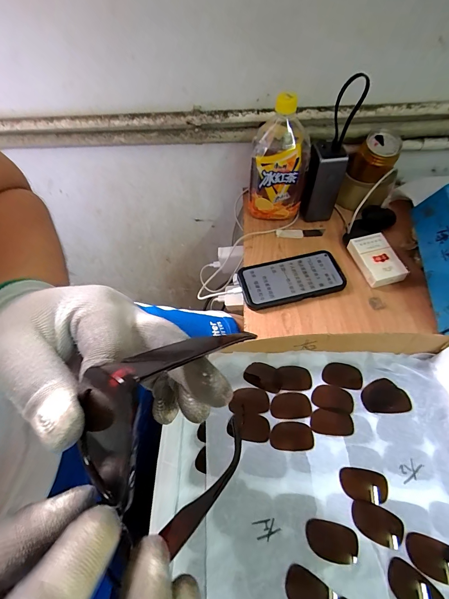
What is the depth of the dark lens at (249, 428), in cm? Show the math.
Edge pixels: (228, 423), (270, 431)
True size ≈ 5.1 cm
Size in the image = sqrt((270 - 228)^2 + (431 - 423)^2) = 43 px
Focal length ≈ 300 px
Distance = focal length * true size / size in the image = 300 * 5.1 / 43 = 35.6 cm
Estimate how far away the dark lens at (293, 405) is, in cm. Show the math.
Edge pixels: (270, 407), (311, 406)
True size ≈ 5.2 cm
Size in the image = sqrt((311 - 270)^2 + (407 - 406)^2) = 41 px
Distance = focal length * true size / size in the image = 300 * 5.2 / 41 = 38.0 cm
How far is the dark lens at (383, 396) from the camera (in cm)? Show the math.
Edge pixels: (360, 398), (410, 399)
True size ≈ 6.2 cm
Size in the image = sqrt((410 - 360)^2 + (399 - 398)^2) = 50 px
Distance = focal length * true size / size in the image = 300 * 6.2 / 50 = 37.2 cm
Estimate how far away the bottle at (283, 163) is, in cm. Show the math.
Edge pixels: (286, 92), (275, 220)
True size ≈ 22.0 cm
Size in the image = sqrt((286 - 275)^2 + (220 - 92)^2) = 128 px
Distance = focal length * true size / size in the image = 300 * 22.0 / 128 = 51.6 cm
